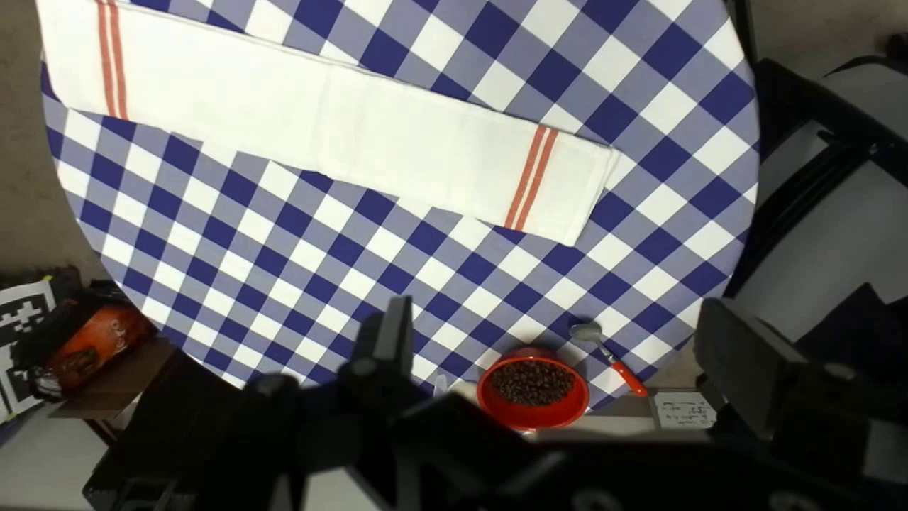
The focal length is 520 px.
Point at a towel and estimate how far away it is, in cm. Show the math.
Pixel: (150, 68)
Endpoints: (43, 40), (601, 194)
Span in the image = sqrt((601 - 43)**2 + (194 - 40)**2) = 579 px
Actual span ~ 67.9 cm
Depth = focal length * actual span / span in the image = 520 * 67.9 / 579 = 61.0 cm
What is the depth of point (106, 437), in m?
1.940
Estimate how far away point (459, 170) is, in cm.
63.3
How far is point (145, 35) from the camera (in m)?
0.590
